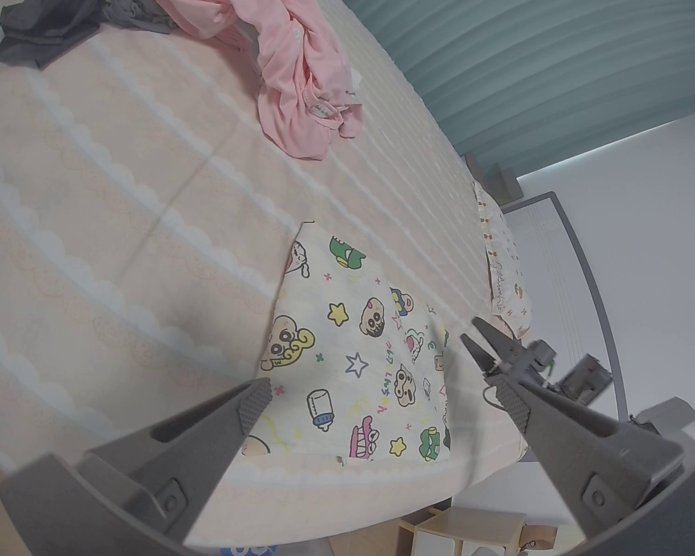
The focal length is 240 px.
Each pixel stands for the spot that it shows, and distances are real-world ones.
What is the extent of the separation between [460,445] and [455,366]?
165 mm

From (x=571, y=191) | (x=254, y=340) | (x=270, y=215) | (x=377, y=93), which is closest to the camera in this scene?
(x=254, y=340)

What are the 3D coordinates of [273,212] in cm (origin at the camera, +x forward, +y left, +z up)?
(24.9, 8.0, 6.8)

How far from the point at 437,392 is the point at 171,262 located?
14.27 inches

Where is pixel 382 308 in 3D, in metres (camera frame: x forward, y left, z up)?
(0.281, -0.040, -0.037)

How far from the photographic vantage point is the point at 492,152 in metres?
1.370

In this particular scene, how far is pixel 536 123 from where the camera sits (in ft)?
3.506

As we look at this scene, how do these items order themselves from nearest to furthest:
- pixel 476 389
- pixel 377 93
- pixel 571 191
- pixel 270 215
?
pixel 270 215 → pixel 476 389 → pixel 377 93 → pixel 571 191

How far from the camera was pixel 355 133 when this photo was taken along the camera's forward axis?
390 mm

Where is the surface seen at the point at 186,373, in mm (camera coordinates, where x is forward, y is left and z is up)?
(156, 119, -70)

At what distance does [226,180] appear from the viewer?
8.54 inches

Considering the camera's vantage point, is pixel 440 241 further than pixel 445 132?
No

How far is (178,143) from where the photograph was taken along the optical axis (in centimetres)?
18.4

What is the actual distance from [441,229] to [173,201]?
57.1 cm

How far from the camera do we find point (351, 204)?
0.344m

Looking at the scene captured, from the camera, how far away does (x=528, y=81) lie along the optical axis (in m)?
0.873

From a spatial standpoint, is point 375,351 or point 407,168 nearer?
point 375,351

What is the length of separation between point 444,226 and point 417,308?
1.150ft

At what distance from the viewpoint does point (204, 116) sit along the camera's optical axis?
20.7cm

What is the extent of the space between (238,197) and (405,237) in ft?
0.990

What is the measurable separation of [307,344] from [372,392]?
8.5 centimetres

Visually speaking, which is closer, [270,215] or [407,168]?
[270,215]

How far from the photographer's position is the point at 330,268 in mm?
251
